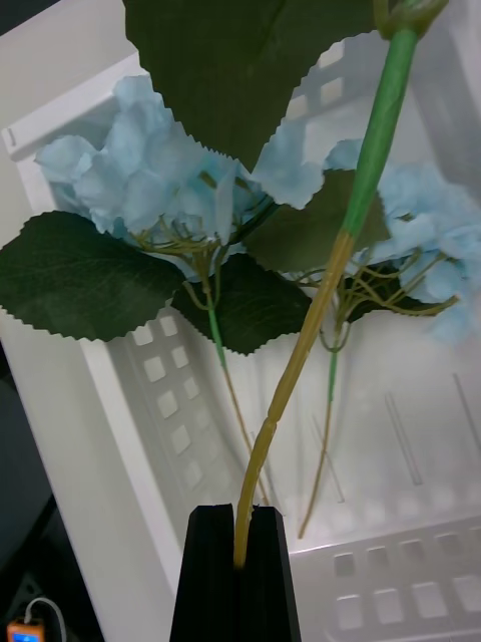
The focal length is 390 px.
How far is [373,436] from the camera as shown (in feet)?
0.99

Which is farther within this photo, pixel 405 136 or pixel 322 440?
pixel 322 440

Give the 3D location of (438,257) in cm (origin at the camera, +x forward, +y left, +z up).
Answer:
(23.7, -12.1, 3.9)

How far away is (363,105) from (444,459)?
26.6 centimetres

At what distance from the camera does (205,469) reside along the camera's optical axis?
0.929ft

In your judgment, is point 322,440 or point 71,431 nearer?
point 322,440

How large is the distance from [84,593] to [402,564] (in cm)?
31.0

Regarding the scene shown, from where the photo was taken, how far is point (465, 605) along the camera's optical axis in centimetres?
23.0

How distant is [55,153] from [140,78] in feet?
0.21

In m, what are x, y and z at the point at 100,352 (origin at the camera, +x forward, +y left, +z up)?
(0.228, 0.080, -0.018)

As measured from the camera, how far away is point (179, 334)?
31.2 centimetres

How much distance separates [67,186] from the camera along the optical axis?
0.23m

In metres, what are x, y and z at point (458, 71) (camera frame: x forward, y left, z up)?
(0.247, -0.140, 0.159)

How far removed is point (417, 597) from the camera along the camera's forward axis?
246 mm

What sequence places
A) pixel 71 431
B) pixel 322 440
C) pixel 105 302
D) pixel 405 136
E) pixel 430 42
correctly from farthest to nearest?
pixel 71 431 → pixel 322 440 → pixel 405 136 → pixel 430 42 → pixel 105 302

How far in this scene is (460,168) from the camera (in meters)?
0.26

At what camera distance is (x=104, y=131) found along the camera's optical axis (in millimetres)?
239

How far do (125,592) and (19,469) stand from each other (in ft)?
0.53

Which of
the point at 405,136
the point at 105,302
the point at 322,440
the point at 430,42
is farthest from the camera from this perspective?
the point at 322,440

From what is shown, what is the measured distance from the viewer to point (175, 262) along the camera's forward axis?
237 mm

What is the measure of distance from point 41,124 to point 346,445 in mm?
303

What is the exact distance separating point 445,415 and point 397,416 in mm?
34

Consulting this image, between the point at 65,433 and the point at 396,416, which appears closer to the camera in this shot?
the point at 396,416
